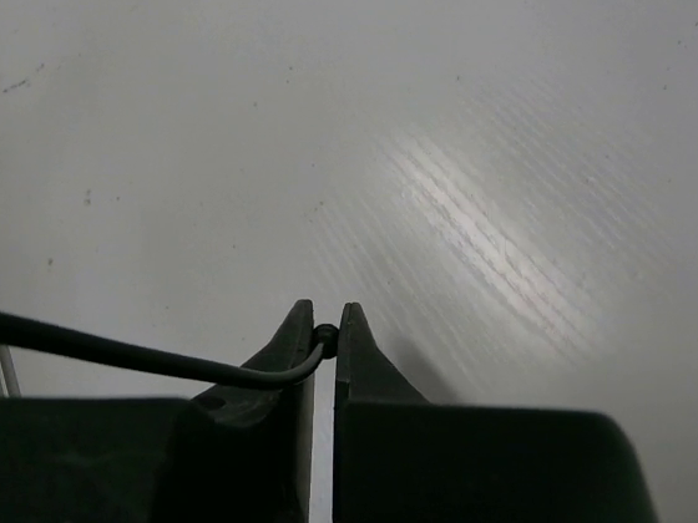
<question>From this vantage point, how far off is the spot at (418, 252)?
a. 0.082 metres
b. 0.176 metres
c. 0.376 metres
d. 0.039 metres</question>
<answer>b</answer>
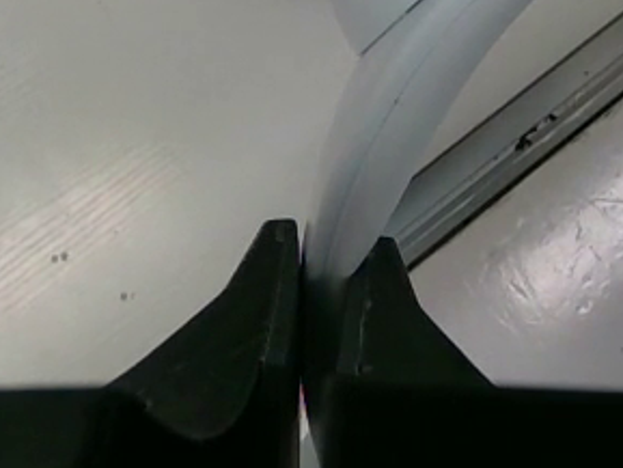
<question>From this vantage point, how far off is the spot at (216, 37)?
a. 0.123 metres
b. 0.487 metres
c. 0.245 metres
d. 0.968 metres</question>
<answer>b</answer>
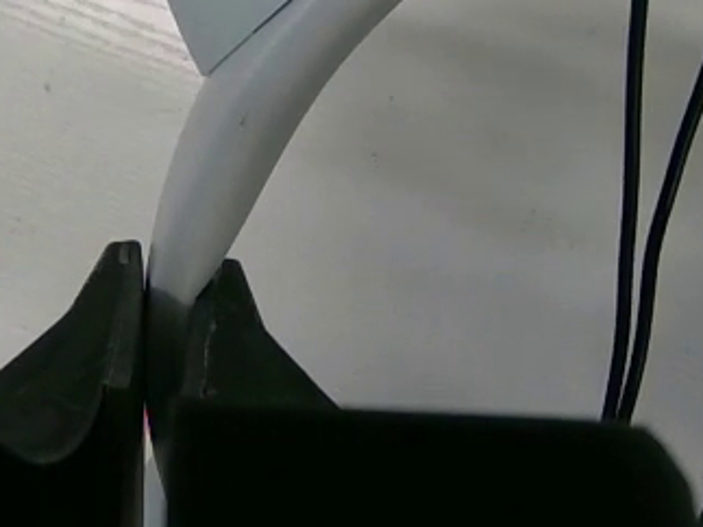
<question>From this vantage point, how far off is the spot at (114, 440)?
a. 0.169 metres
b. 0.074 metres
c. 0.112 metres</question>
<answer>b</answer>
